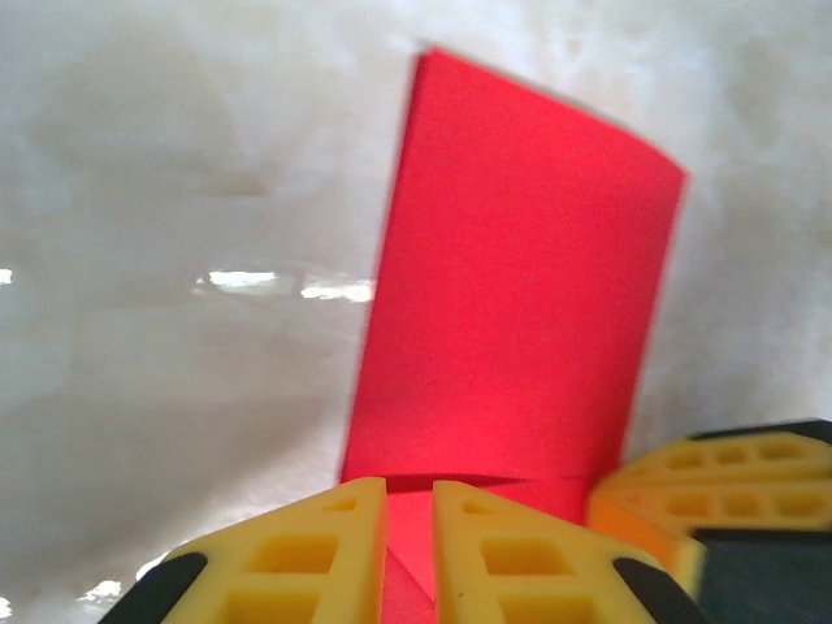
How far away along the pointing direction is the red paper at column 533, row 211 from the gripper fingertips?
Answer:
59 mm
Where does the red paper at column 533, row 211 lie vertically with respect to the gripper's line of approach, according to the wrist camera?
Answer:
Up 39 mm
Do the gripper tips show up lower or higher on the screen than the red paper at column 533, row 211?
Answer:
Lower
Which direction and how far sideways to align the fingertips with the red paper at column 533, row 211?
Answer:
Right 31 mm
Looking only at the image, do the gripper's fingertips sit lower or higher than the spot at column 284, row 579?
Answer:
Higher
